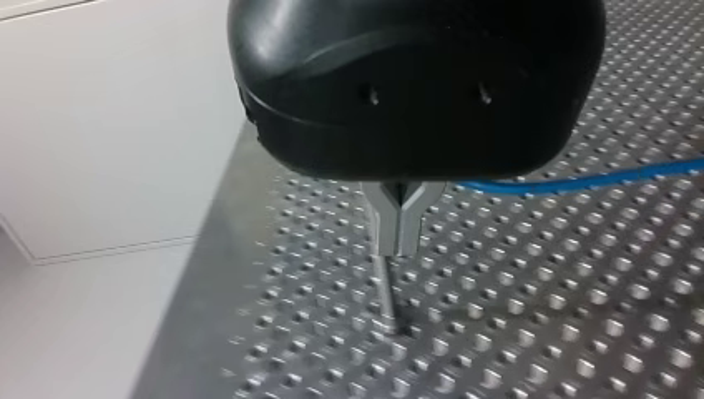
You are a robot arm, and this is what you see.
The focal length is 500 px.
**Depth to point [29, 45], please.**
115.0 cm from the camera.

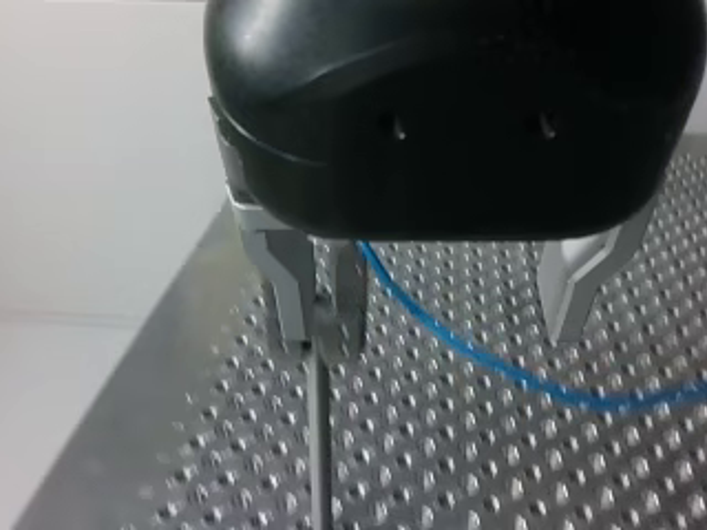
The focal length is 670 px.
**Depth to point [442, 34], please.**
8.1 cm from the camera.

